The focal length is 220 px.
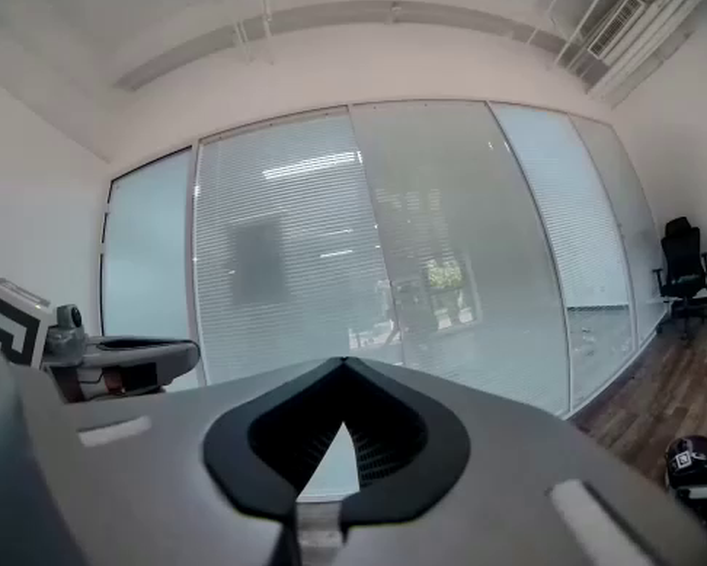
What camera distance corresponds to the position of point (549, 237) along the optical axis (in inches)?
35.38

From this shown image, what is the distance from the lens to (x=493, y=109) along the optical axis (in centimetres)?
94.5

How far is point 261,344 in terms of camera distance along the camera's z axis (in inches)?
34.72

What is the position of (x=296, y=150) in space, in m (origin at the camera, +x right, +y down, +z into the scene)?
(-0.281, -0.641, 0.929)

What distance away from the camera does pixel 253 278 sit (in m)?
0.898

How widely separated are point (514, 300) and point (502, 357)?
0.262 metres

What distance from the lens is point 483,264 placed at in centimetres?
89.7

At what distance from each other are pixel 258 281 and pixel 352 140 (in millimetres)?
803

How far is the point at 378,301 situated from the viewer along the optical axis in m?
0.892

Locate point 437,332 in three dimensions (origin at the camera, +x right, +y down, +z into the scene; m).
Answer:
(0.348, 0.210, 0.883)

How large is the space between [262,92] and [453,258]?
1383mm

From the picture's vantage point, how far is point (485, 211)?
0.910 metres

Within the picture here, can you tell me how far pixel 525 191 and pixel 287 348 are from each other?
1.392m

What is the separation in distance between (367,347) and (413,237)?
49.6cm

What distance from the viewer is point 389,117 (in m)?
0.940

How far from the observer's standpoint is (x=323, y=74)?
0.947m

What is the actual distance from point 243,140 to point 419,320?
1.242 meters

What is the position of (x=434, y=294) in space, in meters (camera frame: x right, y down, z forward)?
(0.338, 0.052, 0.892)
